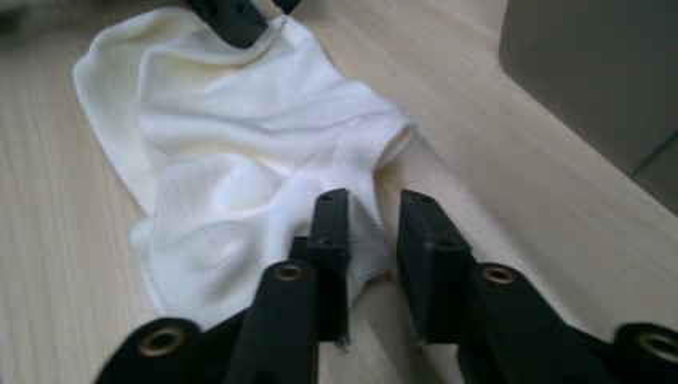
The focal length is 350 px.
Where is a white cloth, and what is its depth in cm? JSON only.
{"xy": [239, 130], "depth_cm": 11.7}
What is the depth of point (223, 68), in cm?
15.1
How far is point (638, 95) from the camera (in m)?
0.094
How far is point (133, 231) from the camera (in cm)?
10.7
